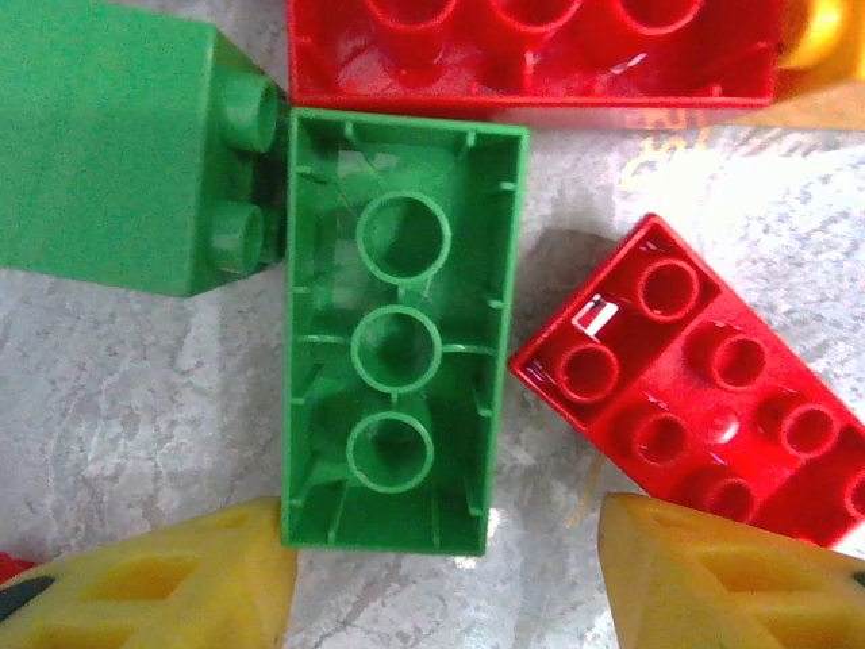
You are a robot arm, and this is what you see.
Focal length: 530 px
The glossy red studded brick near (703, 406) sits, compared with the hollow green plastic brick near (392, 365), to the right in the photo.
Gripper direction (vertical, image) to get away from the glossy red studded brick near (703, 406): down.
